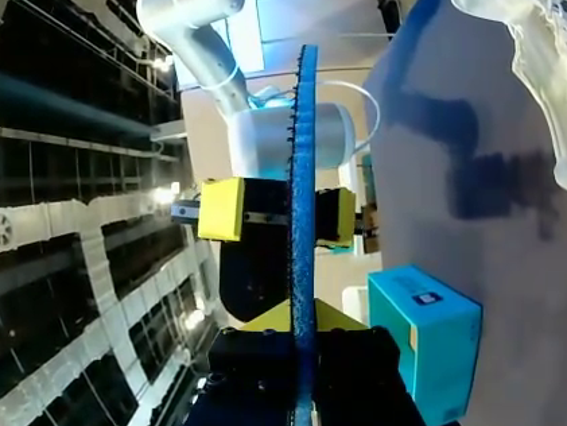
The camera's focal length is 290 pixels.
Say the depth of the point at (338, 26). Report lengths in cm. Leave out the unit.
202.9

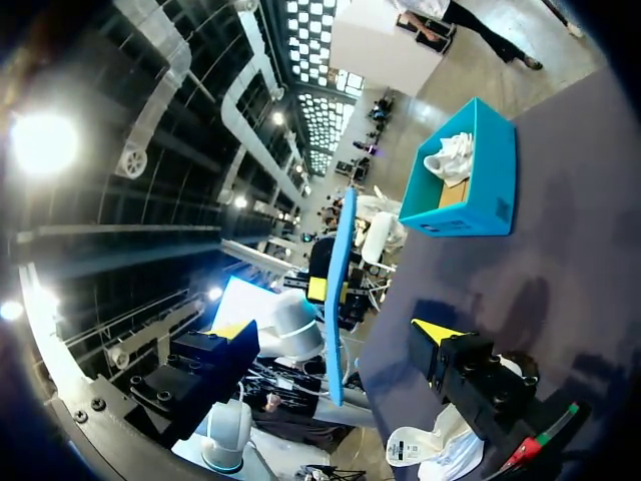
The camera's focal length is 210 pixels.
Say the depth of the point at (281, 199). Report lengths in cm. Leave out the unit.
776.8

